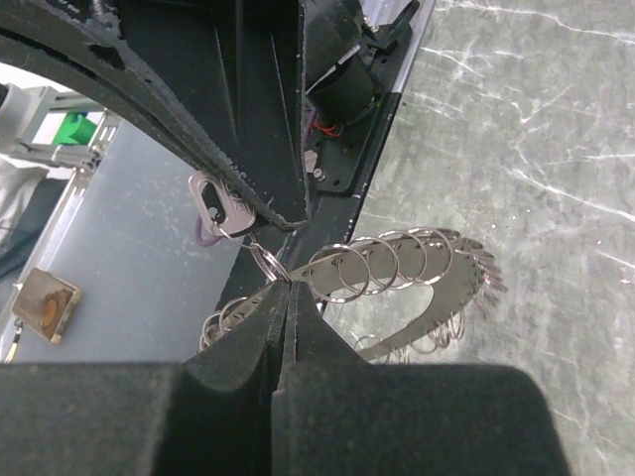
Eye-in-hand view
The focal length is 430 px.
Prompt: Along the viewing direction, how far away is pixel (257, 206)? (in centimetres) Roughly is fine. Say it as you would aloud.
Response: Fifteen centimetres

Prompt: Along the viewing direction, how far away is pixel (576, 424)? (in centimetres) Roughly is fine. Say it as you would aloud.
Response: Twenty-six centimetres

Prompt: Along the viewing direction, how far away is pixel (485, 374)? (in centimetres) Roughly is fine. Say it as you would aloud.
Response: Three centimetres

Prompt: Along the viewing direction, how far away is pixel (43, 42)? (in centimetres) Roughly is fine. Say it as you would aloud.
Response: Eleven centimetres

Prompt: Along the viewing direction, how far away is pixel (93, 142)? (in centimetres) Roughly is fine. Say it as you would aloud.
Response: Seventy-five centimetres

